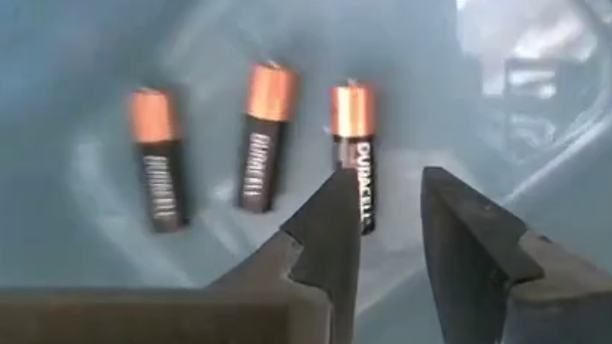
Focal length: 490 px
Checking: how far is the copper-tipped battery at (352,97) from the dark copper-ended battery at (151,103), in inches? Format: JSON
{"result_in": 2.6}

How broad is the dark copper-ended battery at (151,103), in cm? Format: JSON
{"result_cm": 1.4}

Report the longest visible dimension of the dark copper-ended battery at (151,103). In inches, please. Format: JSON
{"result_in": 2.0}

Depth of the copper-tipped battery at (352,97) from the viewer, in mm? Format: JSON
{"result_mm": 152}

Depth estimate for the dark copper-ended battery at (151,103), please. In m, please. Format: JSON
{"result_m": 0.162}

